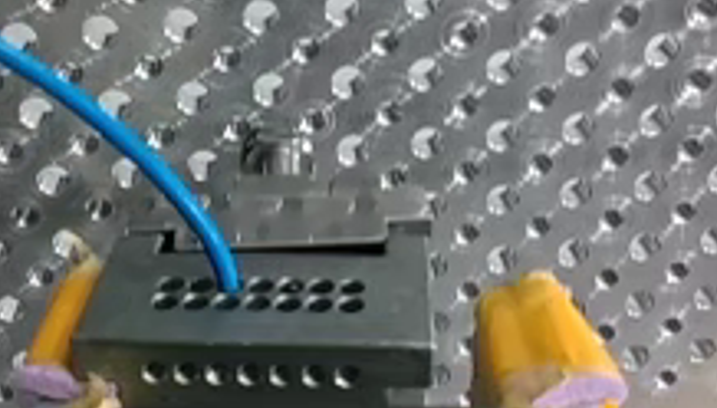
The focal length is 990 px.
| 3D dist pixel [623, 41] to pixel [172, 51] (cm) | 11.1 |
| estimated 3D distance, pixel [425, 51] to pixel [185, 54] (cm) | 5.9 |
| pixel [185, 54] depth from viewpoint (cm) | 23.9 |
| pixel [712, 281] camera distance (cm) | 28.7 |
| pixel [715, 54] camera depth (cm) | 25.1 |
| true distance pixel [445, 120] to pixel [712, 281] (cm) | 9.4 |
